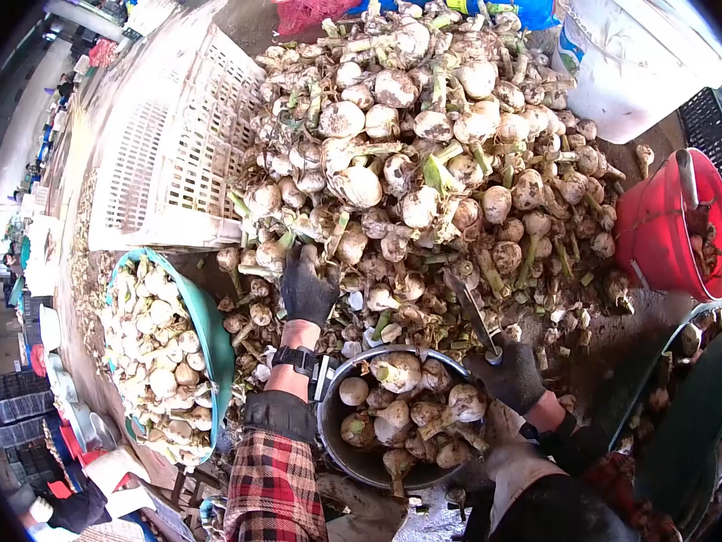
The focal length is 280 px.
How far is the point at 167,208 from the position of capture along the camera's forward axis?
37.5cm

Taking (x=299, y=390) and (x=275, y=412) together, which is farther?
(x=299, y=390)

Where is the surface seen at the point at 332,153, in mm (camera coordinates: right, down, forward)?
(-35, -146, 323)

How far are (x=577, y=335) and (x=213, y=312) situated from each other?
30.33 inches

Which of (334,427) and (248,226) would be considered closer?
(334,427)

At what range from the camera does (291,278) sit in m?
0.389

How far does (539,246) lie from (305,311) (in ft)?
1.225

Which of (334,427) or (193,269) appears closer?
(334,427)

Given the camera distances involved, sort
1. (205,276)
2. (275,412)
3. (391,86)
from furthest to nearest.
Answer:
(205,276) > (391,86) > (275,412)

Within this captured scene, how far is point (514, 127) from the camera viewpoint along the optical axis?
0.326 metres

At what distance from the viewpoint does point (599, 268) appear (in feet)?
1.306

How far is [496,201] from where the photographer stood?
1.097 ft

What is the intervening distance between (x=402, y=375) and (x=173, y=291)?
460 millimetres

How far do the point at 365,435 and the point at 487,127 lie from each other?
49.6cm

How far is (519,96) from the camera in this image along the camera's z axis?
0.317 m

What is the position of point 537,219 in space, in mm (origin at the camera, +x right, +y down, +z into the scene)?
(265, -80, 353)

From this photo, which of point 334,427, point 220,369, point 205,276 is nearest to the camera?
point 334,427

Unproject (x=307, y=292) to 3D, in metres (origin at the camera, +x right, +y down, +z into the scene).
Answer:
(-0.072, 0.028, 0.373)

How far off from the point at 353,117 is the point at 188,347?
47.7 centimetres

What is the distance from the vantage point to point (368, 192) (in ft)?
1.072

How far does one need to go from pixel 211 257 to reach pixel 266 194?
0.351 meters

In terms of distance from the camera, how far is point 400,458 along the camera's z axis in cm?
38.2

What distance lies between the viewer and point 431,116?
29.7 centimetres
